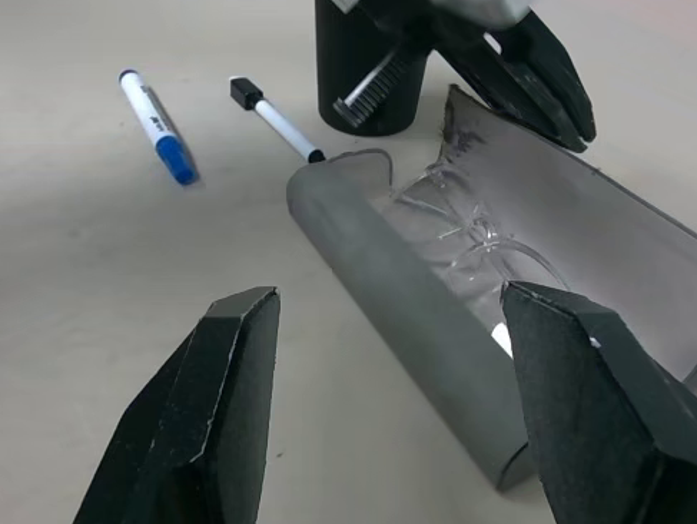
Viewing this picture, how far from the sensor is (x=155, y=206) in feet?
0.849

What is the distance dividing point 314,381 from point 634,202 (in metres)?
0.129

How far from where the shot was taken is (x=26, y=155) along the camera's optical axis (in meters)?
0.286

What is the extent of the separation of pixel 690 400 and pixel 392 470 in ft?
0.371

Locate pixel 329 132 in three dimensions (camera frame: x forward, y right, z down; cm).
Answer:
(32.1, -1.1, -7.4)

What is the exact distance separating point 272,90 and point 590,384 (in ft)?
1.052

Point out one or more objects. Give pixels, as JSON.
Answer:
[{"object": "cup", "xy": [368, 60]}, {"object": "glasses", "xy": [475, 238]}]

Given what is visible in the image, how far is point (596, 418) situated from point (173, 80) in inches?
13.88

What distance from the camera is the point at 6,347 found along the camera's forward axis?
192 mm

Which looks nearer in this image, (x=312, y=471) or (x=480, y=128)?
(x=312, y=471)

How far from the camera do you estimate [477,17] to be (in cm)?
15.5

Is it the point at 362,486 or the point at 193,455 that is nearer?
the point at 193,455

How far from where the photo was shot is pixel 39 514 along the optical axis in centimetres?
15.1

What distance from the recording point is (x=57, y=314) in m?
0.205

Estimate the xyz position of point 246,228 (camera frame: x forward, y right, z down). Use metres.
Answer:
(0.251, -0.045, -0.015)

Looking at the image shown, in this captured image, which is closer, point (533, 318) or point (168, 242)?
point (533, 318)

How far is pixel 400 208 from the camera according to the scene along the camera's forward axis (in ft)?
0.867

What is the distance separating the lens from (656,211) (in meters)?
0.197
